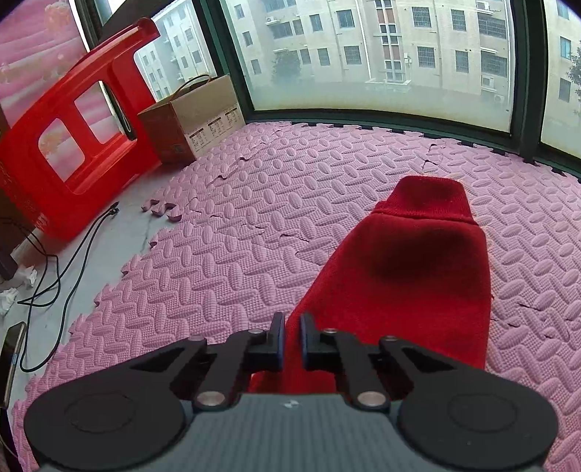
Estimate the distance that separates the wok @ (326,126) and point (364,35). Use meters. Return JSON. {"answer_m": null}
Find the garment. Give the pixel, then the depth in meters. Return JSON. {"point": [409, 277], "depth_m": 0.154}
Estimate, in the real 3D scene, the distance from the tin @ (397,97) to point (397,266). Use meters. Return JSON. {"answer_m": null}
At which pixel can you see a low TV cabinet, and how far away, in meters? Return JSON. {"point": null, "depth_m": null}
Give a pixel on a cardboard box, and its distance along the optical axis in meters. Return JSON. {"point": [195, 119], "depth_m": 0.487}
Depth to the red plastic stool @ (70,137), please. Use meters. Return JSON. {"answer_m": 0.636}
